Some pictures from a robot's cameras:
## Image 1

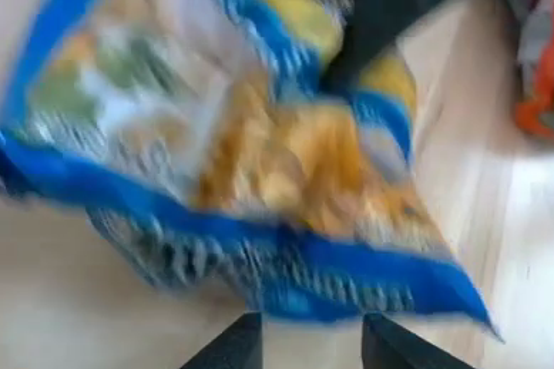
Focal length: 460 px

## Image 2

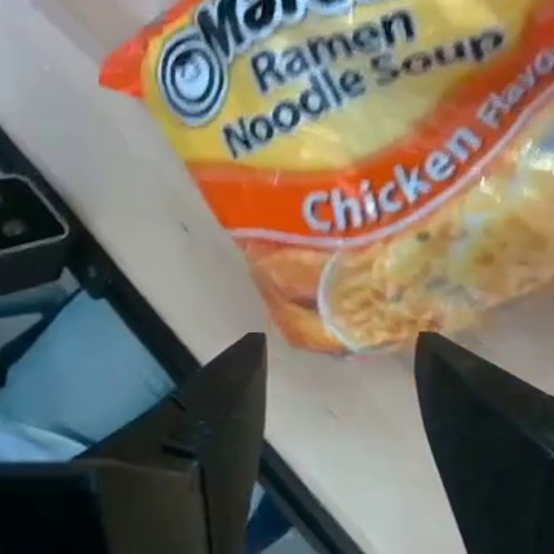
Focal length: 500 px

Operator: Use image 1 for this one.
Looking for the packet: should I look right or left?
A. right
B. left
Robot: B
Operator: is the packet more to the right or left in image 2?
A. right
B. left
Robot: A
